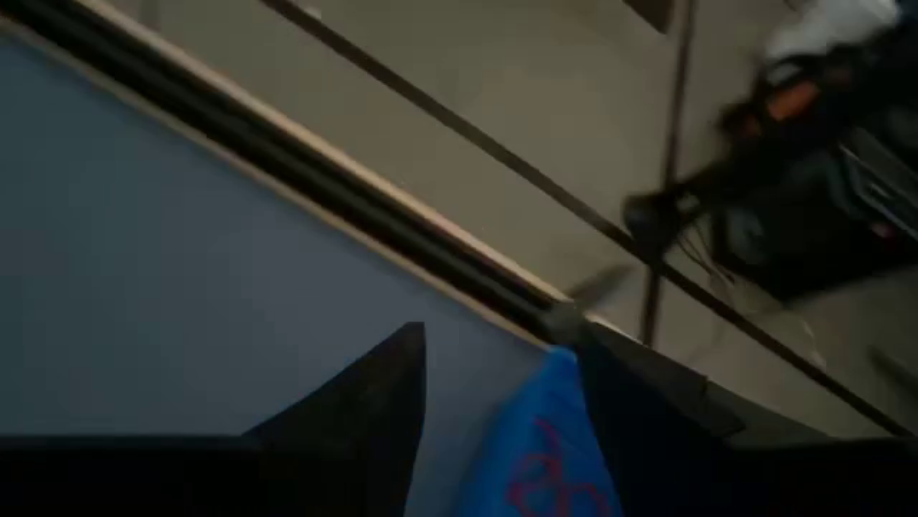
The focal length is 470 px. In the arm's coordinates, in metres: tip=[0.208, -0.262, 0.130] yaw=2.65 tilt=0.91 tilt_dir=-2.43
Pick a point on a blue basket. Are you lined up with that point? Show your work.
Blue basket: pixel (542, 443)
Spot straight below the gripper: (360, 421)
Offset right in the picture ≈ 0.103 m
Offset up in the picture ≈ -0.006 m
Picture right, in the arm's axes = (cos(yaw), sin(yaw)) = (cos(2.65), sin(2.65)) = (-0.882, 0.472)
Picture up, in the arm's axes = (-sin(yaw), cos(yaw)) = (-0.472, -0.882)
Move = offset right × picture right + offset up × picture up = 0.103 × (-0.882, 0.472) + (-0.006) × (-0.472, -0.882) = (-0.088, 0.054) m
New position = tip + move = (0.208, -0.262) + (-0.088, 0.054) = (0.120, -0.208) m
Distance to move = √((-0.088)² + 0.054²) = 0.103 m
Lined up (within 0.02 m)? 0.103 ≥ 0.02, so no
